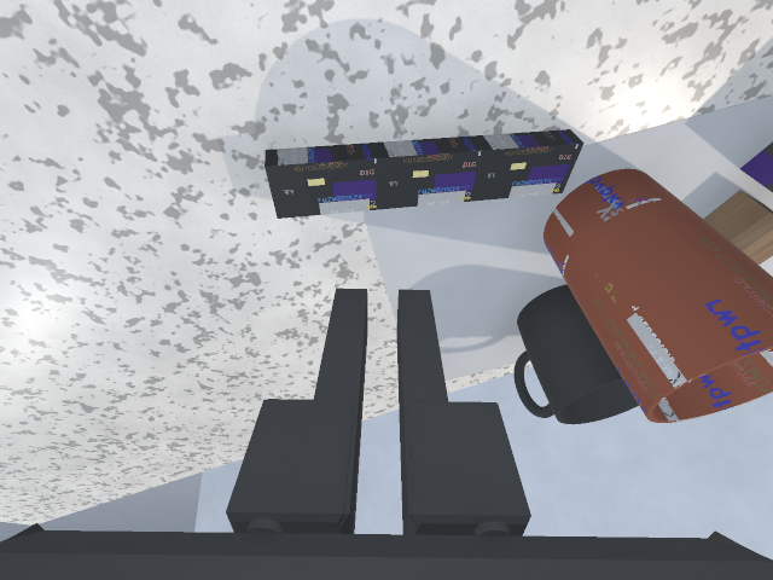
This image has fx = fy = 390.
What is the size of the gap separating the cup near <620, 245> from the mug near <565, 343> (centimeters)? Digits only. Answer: 2.7
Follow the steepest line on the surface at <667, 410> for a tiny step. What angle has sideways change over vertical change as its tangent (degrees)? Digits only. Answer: 0
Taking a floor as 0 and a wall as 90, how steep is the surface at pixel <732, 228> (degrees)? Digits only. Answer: 90
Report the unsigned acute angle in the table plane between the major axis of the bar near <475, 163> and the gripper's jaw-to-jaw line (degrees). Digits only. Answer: 0
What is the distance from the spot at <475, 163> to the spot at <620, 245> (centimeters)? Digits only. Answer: 9.7
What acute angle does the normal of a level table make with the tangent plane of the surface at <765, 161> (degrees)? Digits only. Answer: 0
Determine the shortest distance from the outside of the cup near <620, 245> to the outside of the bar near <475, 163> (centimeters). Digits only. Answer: 2.2
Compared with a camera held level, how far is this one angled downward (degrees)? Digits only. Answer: 40
